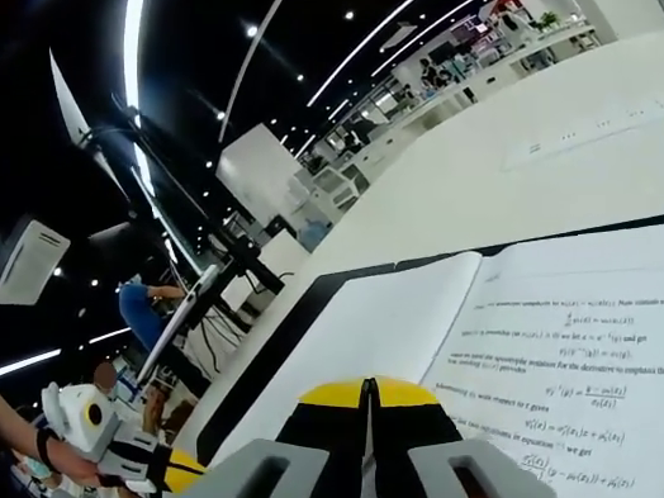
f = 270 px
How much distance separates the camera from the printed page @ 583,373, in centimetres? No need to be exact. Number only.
5
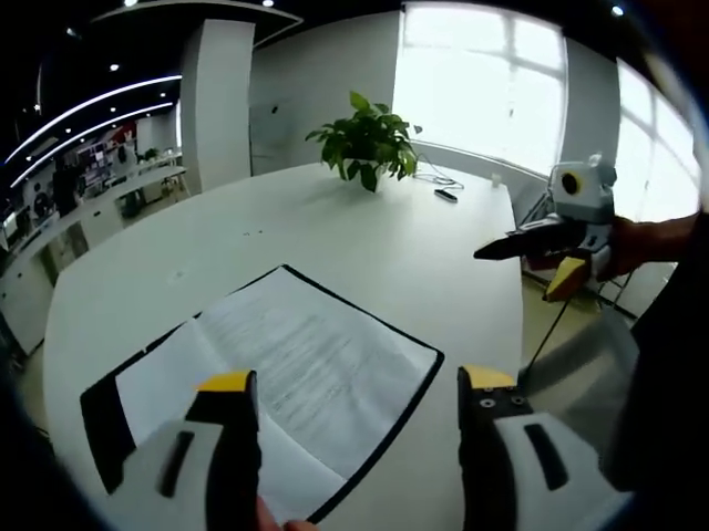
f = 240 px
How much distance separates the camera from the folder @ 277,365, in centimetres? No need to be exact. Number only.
25
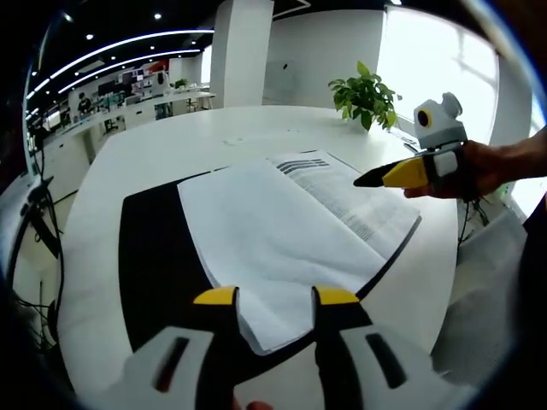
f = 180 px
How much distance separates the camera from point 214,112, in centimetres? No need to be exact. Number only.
80
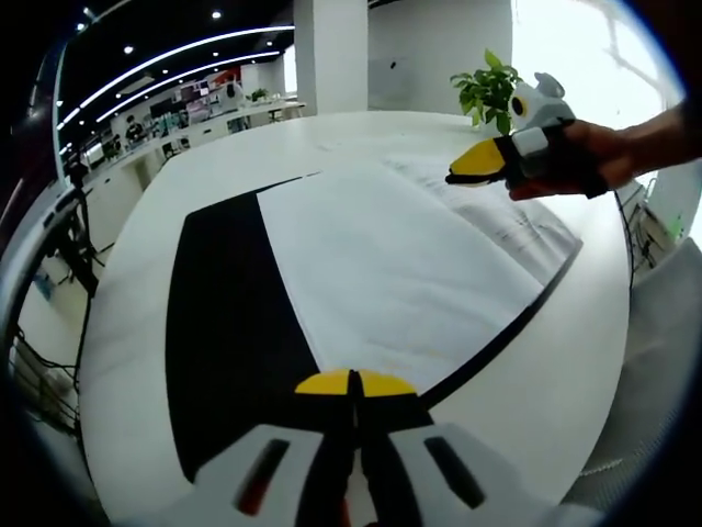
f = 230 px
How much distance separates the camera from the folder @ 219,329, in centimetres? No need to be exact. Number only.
14
